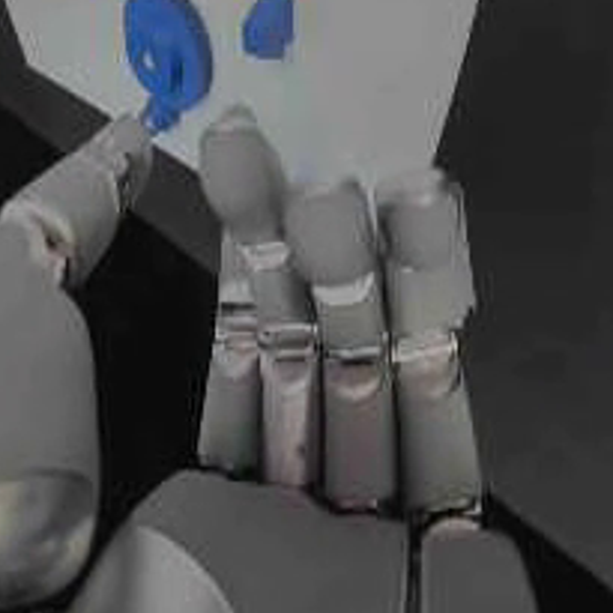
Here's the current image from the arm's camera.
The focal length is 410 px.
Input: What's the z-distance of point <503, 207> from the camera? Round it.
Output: 16 centimeters
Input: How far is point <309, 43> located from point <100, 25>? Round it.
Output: 16 centimeters
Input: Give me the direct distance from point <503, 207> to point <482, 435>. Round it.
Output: 15 centimeters
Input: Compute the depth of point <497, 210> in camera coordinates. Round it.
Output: 17 centimeters
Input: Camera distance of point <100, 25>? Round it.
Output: 22 centimeters
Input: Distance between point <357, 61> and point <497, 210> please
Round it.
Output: 8 centimeters
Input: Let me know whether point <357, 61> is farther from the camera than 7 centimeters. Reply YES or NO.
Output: YES
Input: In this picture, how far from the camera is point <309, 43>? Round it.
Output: 16 centimeters
